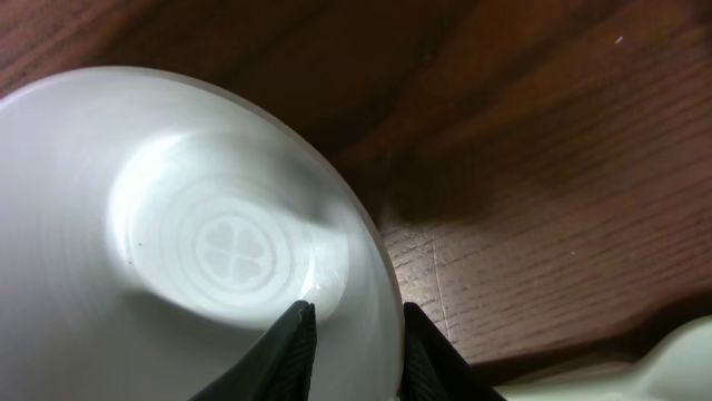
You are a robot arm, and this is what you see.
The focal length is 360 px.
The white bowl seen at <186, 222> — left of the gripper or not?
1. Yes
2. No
1
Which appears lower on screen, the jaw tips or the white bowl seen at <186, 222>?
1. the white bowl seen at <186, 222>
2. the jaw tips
2
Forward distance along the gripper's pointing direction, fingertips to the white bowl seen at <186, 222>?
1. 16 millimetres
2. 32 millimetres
2
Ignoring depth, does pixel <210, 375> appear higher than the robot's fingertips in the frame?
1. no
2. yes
1
